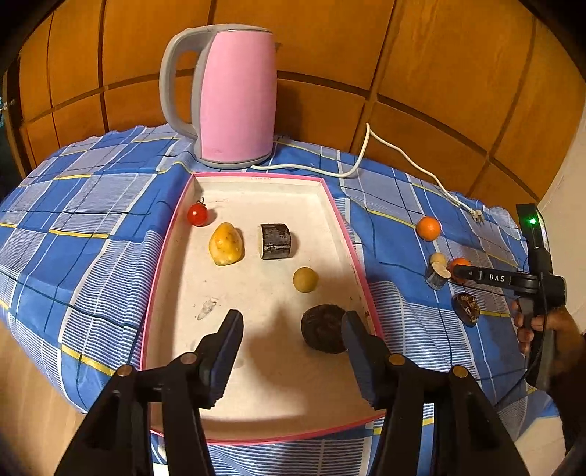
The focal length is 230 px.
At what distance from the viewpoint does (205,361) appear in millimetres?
71

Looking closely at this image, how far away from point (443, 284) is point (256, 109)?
36.6cm

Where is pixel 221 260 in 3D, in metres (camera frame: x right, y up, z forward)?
(-0.070, -0.022, 0.214)

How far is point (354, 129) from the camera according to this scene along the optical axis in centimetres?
47.2

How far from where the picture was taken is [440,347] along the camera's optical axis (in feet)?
0.630

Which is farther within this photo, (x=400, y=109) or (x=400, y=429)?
(x=400, y=109)

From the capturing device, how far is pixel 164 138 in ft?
1.387

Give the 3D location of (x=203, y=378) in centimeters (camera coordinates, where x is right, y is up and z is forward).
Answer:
(-3.2, -4.9, 6.5)

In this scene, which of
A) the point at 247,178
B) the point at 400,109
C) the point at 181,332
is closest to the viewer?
the point at 181,332

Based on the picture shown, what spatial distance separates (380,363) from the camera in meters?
0.071

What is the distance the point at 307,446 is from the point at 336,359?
3.17 inches

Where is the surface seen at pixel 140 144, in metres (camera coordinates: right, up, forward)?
(-0.351, 0.226, 0.406)

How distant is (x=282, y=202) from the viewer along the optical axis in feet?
1.008

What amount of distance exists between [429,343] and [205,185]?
0.338m

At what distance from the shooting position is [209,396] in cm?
6.0

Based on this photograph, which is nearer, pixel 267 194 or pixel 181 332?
pixel 181 332

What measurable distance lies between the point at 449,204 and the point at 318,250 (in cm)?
40.6

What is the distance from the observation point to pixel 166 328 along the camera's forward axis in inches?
6.28

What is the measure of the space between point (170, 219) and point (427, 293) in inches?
13.01

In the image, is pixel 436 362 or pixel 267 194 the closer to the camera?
pixel 436 362

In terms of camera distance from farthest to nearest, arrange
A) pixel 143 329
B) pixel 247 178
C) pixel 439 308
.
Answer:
pixel 247 178 > pixel 439 308 > pixel 143 329

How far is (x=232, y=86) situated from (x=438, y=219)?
43.4 cm

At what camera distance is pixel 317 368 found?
0.163m
